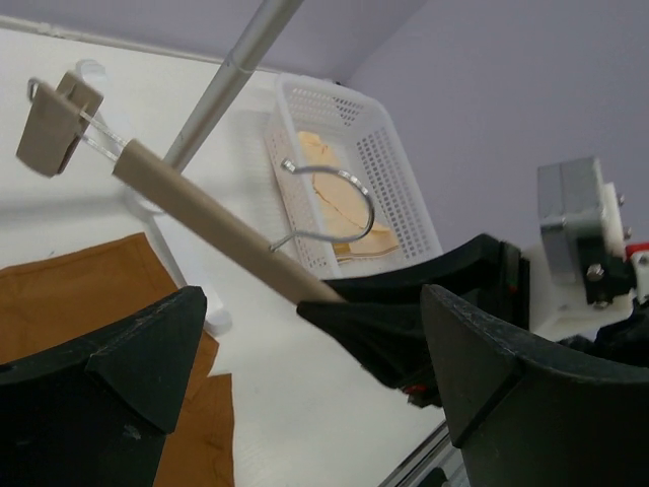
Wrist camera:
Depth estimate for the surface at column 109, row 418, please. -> around 8.6 centimetres
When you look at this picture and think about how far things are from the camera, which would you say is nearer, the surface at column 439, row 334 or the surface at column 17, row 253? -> the surface at column 439, row 334
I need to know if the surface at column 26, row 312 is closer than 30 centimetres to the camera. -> no
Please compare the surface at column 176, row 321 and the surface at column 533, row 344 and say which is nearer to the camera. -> the surface at column 533, row 344
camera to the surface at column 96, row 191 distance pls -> around 45.4 centimetres
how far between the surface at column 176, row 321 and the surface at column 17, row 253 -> around 36.5 centimetres
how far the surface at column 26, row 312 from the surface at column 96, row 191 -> around 15.3 centimetres
